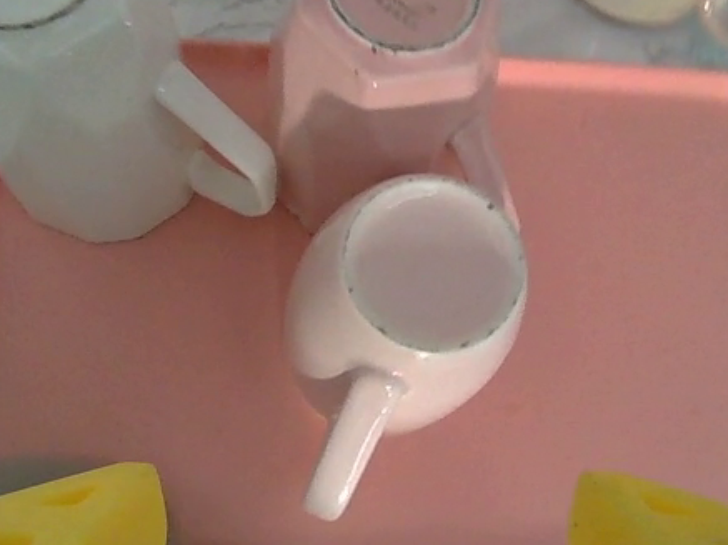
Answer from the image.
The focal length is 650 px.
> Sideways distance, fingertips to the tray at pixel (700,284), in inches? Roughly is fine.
Right: 6 in.
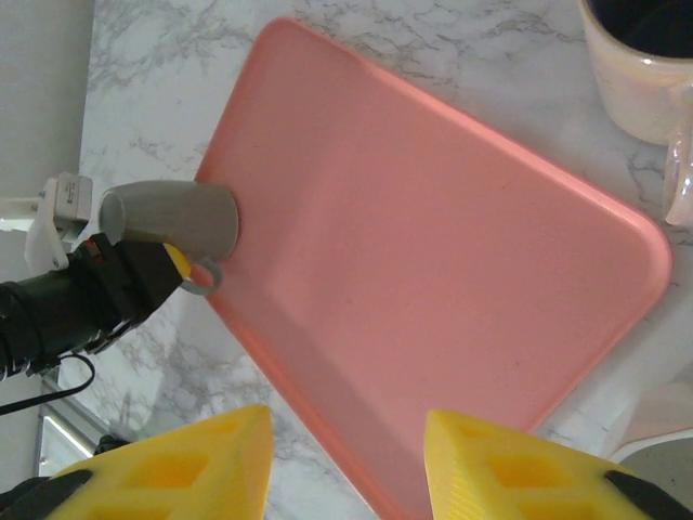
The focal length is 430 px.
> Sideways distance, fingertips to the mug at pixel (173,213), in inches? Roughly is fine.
Left: 6 in.
